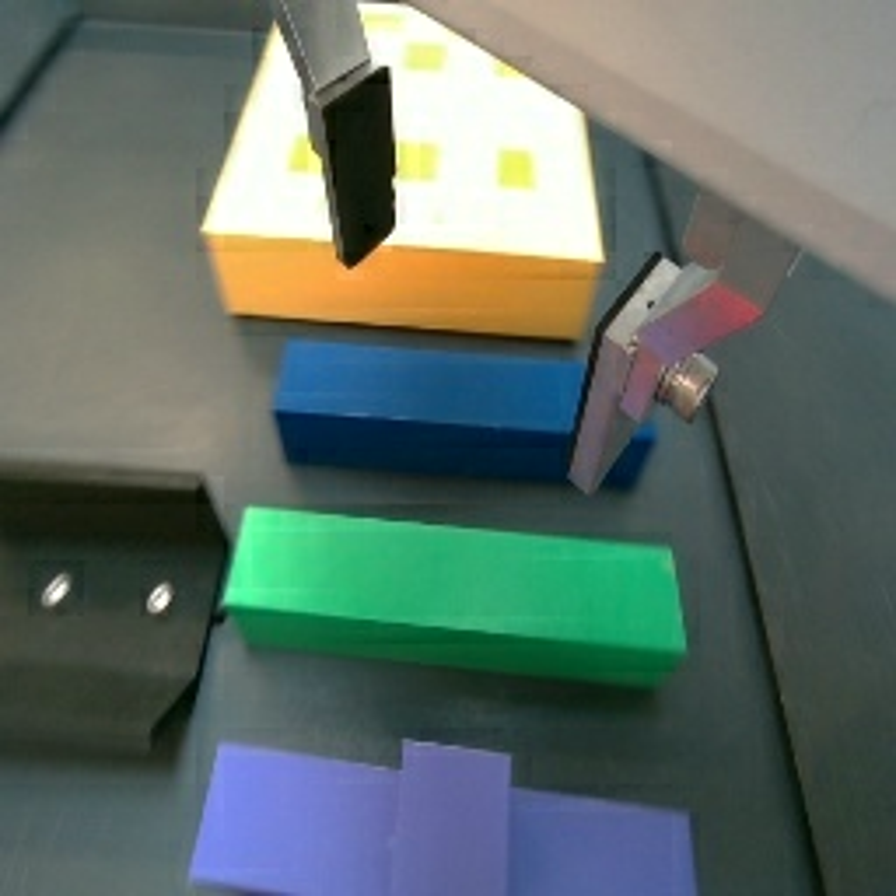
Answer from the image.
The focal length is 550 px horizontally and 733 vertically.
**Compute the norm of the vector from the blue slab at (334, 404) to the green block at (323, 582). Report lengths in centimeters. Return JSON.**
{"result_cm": 7.5}

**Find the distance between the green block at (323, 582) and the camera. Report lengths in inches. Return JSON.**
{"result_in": 9.4}

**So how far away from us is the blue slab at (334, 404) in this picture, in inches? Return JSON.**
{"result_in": 11.1}

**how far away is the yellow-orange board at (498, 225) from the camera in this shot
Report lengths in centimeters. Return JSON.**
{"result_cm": 32.6}

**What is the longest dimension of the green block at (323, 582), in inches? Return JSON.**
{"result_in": 7.8}

